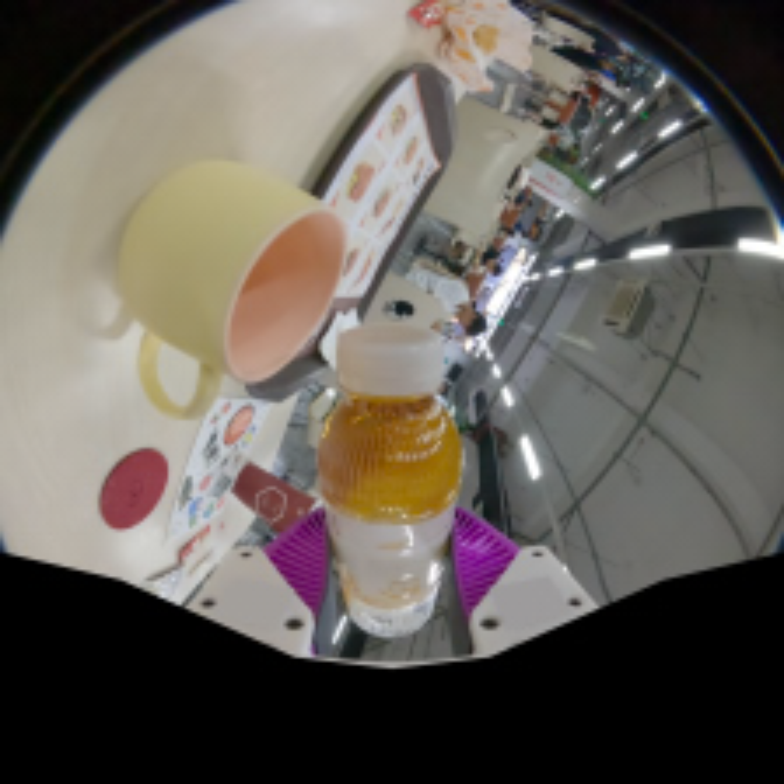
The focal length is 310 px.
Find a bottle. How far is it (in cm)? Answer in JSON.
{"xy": [390, 456], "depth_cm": 9.2}
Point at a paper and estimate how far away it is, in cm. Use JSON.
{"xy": [225, 435], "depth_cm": 30.9}
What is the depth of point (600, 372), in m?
4.325
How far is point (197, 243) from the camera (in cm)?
7.8
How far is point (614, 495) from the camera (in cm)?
294.5
